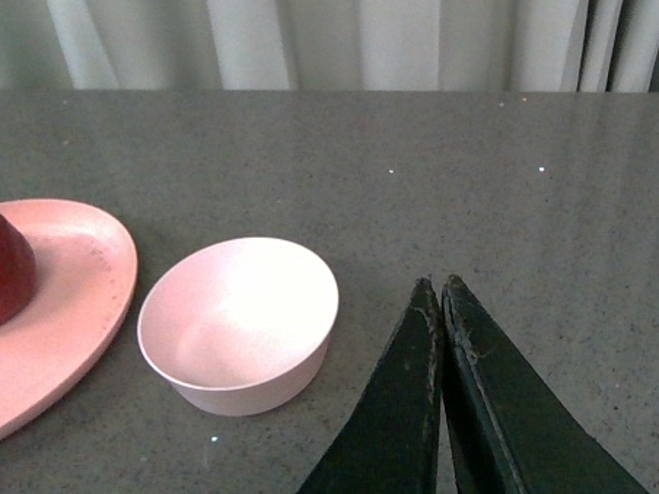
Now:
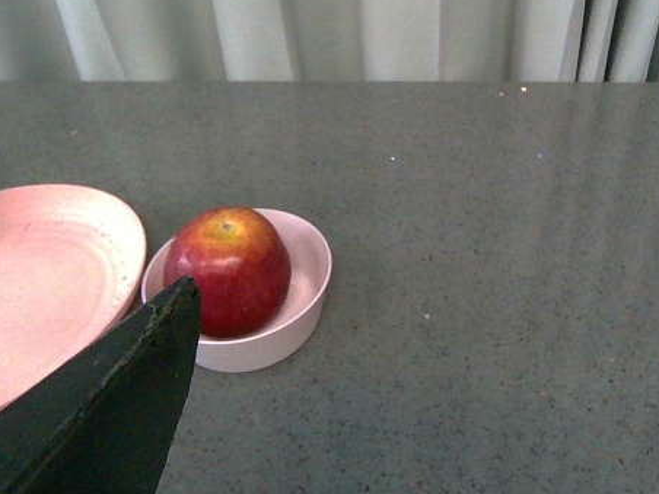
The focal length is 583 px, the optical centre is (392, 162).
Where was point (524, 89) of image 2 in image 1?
[524, 99]
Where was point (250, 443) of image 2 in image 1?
[242, 475]
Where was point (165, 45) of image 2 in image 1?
[160, 53]
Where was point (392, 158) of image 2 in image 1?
[391, 170]
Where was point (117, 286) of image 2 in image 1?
[106, 306]
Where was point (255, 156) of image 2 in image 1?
[251, 168]
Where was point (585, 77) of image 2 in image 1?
[587, 87]
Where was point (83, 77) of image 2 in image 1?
[76, 86]
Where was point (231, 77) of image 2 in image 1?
[226, 86]
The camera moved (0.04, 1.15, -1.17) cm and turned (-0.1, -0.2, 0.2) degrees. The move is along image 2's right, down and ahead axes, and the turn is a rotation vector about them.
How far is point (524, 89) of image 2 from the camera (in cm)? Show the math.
In image 1: (524, 99)
Lens distortion: small
With the camera's turn undone = (524, 99) rotated by (0.1, 0.2, -0.2) degrees = (526, 97)
Disparity in y = 97 - 89 = 8 px, too small to triangulate
Estimated depth ≈ 71.7 cm
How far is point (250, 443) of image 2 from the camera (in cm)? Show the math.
In image 1: (242, 475)
Lens distortion: small
With the camera's turn undone = (242, 475) rotated by (0.1, 0.2, -0.2) degrees = (245, 474)
Disparity in y = 474 - 443 = 31 px
Pixels from centre = 474 - 162 = 312 px
Depth = (focal length * move down - pixels from centre * move ahead) / disparity = (583 * 1.15 - 312 * (-1.17)) / 31 = (670.45 - (-365.04)) / 31 = 1035.49 / 31 = 33.4 cm
